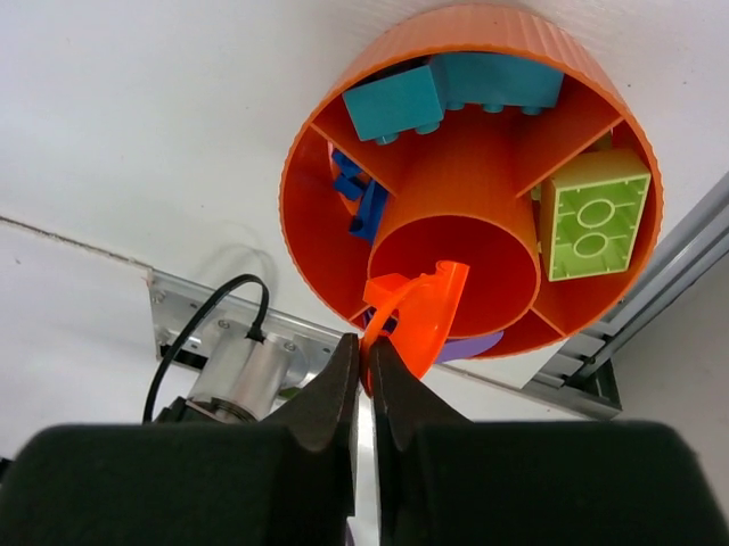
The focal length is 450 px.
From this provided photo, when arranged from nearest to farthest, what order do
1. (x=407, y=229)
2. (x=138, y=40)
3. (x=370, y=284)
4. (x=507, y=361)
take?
(x=370, y=284)
(x=407, y=229)
(x=138, y=40)
(x=507, y=361)

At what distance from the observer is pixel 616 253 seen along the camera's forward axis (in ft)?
0.577

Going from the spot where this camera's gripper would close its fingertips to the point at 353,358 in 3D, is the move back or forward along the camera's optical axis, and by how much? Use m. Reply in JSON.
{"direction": "back", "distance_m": 0.033}

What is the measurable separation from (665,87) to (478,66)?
11.1cm

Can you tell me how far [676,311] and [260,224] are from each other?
1.034 ft

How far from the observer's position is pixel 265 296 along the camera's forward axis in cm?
34.8

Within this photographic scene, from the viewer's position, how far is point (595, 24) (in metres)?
0.201

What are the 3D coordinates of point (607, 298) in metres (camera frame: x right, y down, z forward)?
(0.100, 0.008, 0.189)

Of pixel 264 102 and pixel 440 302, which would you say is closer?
pixel 440 302

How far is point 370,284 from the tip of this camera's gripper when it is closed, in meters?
0.020

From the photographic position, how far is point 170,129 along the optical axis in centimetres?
28.0

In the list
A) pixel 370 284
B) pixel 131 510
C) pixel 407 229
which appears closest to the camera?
pixel 131 510

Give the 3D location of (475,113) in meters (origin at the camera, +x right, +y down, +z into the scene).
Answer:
(0.045, -0.073, 0.197)

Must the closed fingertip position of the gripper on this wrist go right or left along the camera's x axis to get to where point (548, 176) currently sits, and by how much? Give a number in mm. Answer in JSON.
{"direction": "right", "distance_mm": 66}

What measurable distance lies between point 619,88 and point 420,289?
0.508ft

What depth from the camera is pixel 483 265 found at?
191 millimetres

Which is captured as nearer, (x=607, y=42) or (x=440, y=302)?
(x=440, y=302)

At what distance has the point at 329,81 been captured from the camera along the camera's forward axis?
0.241 metres

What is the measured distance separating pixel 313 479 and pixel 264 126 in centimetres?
25.4

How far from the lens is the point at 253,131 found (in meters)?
0.270

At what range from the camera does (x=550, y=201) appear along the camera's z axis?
0.533ft

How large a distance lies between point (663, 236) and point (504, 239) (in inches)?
5.58

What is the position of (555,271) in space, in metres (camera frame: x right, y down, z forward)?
(0.076, -0.003, 0.185)

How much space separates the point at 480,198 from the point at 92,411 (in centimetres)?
61.0

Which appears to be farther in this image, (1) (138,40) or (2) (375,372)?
(1) (138,40)

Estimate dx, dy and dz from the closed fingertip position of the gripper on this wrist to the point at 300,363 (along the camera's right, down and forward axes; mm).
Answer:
(-58, 50, 228)

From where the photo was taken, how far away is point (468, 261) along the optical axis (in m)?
0.196
